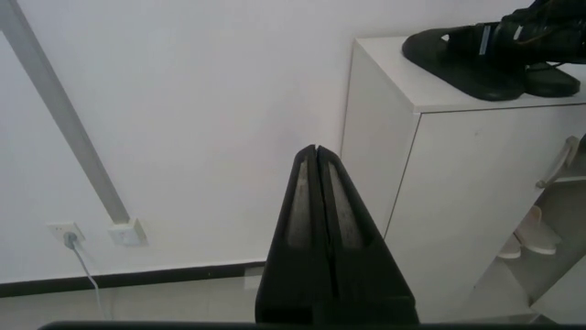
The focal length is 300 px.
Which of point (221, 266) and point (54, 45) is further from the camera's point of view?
point (221, 266)

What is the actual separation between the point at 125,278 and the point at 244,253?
282 mm

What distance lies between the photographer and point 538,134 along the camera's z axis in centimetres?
29.2

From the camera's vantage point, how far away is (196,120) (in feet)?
1.562

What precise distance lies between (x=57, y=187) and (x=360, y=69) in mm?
552

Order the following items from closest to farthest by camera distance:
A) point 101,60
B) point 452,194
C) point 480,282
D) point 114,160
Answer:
1. point 452,194
2. point 101,60
3. point 114,160
4. point 480,282

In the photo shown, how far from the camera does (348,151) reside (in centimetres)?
48.8

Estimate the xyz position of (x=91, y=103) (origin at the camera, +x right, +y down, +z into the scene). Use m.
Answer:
(-0.300, -0.096, 0.442)

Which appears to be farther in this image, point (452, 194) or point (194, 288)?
point (194, 288)

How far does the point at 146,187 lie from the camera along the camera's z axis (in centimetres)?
54.5

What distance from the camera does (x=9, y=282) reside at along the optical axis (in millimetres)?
670

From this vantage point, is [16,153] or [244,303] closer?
[16,153]

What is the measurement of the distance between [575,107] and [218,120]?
43.8 cm

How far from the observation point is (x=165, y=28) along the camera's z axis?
395mm

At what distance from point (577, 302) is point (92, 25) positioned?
88.9 cm

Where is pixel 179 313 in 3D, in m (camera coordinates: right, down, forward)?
(-0.258, 0.335, 0.677)

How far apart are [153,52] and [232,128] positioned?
0.513ft

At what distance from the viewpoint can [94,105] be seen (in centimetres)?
44.5

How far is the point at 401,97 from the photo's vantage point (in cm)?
27.8

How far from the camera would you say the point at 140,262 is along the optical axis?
67.2 centimetres

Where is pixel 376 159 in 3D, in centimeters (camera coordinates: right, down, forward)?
(10.3, -0.9, 36.0)

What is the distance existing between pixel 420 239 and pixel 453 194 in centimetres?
8.1

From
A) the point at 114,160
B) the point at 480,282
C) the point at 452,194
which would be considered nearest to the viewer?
the point at 452,194
